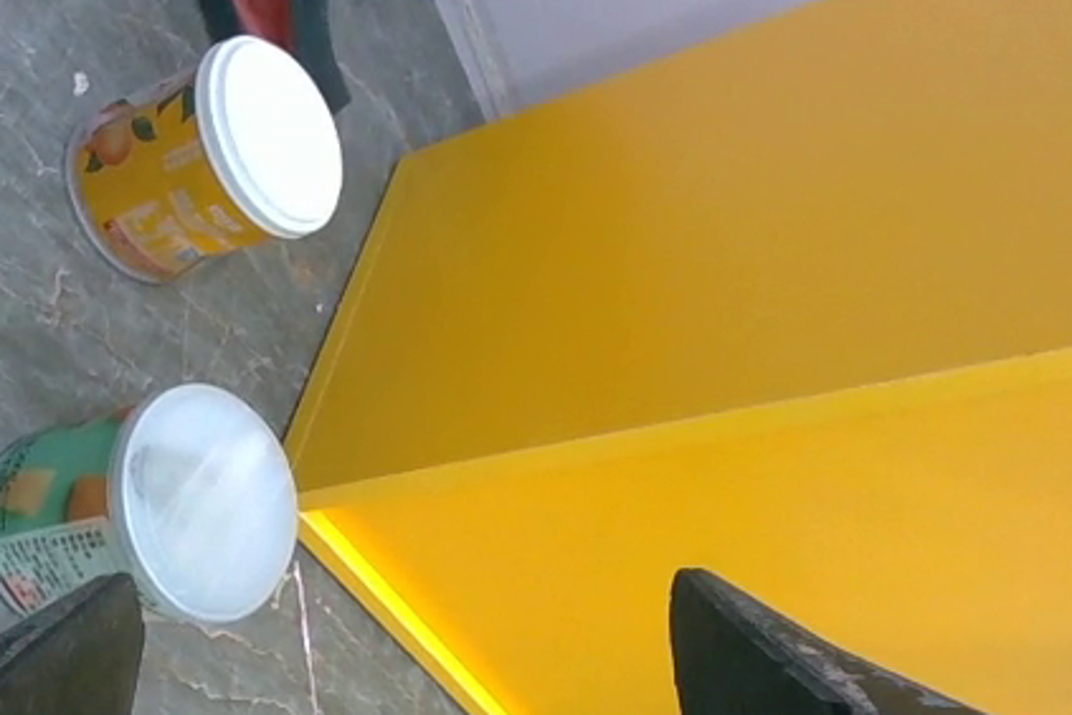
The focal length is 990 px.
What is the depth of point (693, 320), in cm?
33.8
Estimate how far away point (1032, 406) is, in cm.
28.0
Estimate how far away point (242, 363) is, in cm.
40.5
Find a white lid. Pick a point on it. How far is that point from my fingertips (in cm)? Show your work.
Where the fingertips would meet: at (399, 595), depth ≈ 14.9 cm
White lid: at (267, 128), depth ≈ 32.4 cm
Ahead = object depth - fingertip depth = 32.4 - 14.9 = 17.5 cm
Right of the fingertips ≈ -4.6 cm
Down from the fingertips ≈ -13.1 cm
Distance = √(ahead² + right² + down²) = √(17.5² + (-4.6)² + (-13.1)²) = 22.3 cm
